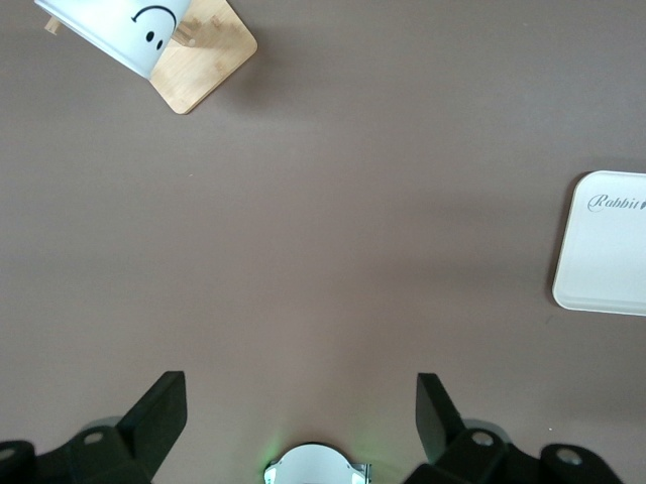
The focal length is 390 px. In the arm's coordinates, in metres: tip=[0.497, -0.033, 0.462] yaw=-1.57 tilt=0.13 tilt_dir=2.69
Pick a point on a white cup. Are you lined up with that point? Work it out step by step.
White cup: pixel (133, 30)
Going straight down, the gripper lands at: (336, 225)
Offset right in the picture ≈ -0.151 m
Offset up in the picture ≈ 0.205 m
Picture right, in the arm's axes = (cos(yaw), sin(yaw)) = (cos(-1.57), sin(-1.57)) = (0.001, -1.000)
Picture up, in the arm's axes = (-sin(yaw), cos(yaw)) = (1.000, 0.001)
Move = offset right × picture right + offset up × picture up = -0.151 × (0.001, -1.000) + 0.205 × (1.000, 0.001) = (0.205, 0.151) m
Goal = tip + move = (0.497, -0.033) + (0.205, 0.151) = (0.702, 0.118) m
Distance to move = √(0.205² + 0.151²) = 0.255 m
Lined up (within 0.02 m)? 0.255 ≥ 0.02, so no
